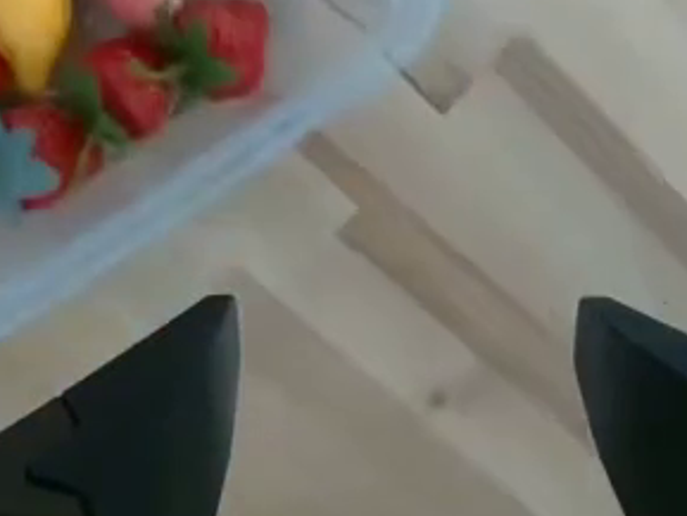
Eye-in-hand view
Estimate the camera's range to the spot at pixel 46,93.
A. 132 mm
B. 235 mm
B. 235 mm
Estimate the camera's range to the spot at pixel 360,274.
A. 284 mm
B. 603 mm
A. 284 mm
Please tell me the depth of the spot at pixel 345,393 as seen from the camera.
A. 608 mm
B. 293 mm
B. 293 mm
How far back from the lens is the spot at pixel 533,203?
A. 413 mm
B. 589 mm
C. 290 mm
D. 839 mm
C. 290 mm
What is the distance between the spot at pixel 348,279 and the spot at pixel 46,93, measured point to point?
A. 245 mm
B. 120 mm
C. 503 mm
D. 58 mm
B. 120 mm
